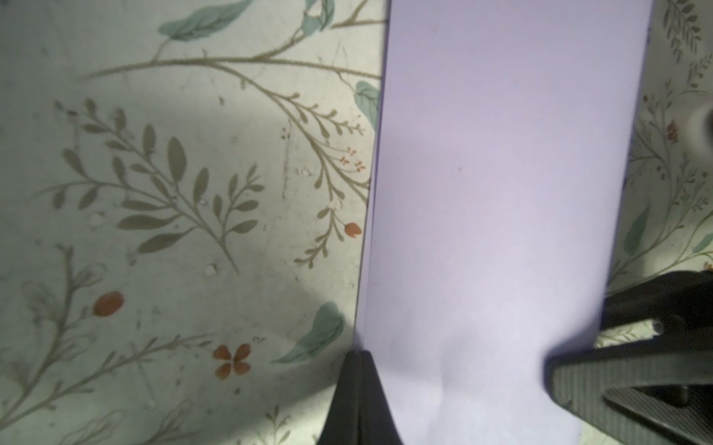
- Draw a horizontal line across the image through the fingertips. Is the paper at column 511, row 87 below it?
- No.
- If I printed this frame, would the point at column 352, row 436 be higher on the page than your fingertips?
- No.
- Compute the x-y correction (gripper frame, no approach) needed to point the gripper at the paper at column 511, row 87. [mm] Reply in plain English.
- 57 mm right and 88 mm up in the gripper's frame.
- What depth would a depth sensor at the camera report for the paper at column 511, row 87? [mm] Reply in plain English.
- Roughly 92 mm.
